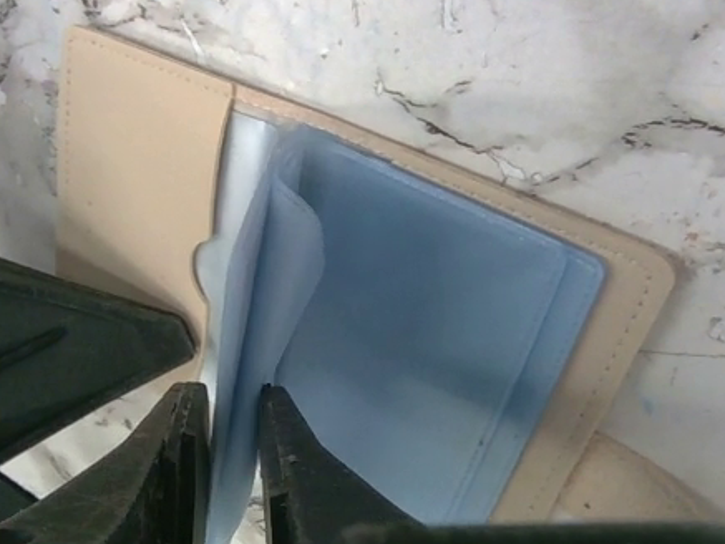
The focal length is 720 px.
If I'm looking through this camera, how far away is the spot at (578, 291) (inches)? ~5.8 in
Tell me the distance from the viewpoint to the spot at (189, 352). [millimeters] ~201 mm
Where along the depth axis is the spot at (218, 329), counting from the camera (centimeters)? ~20.3 cm
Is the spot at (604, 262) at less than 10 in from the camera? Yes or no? Yes
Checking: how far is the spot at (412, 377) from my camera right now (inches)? ~6.7 in
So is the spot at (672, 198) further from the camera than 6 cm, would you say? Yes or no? Yes
